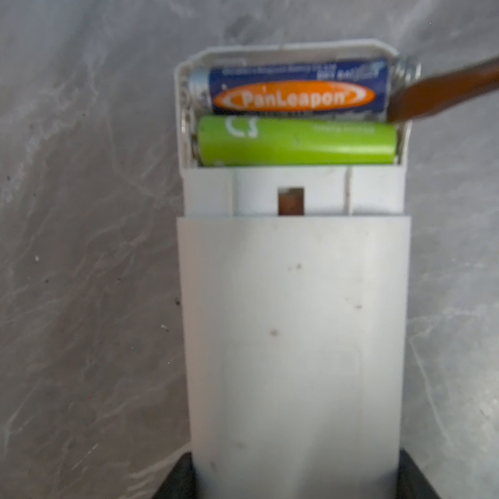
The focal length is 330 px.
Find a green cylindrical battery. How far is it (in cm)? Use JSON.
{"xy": [235, 139], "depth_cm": 7.0}
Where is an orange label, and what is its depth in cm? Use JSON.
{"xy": [289, 95], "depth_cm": 7.0}
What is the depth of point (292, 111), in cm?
7.2
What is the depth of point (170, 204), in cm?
10.1
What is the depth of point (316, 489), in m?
0.080
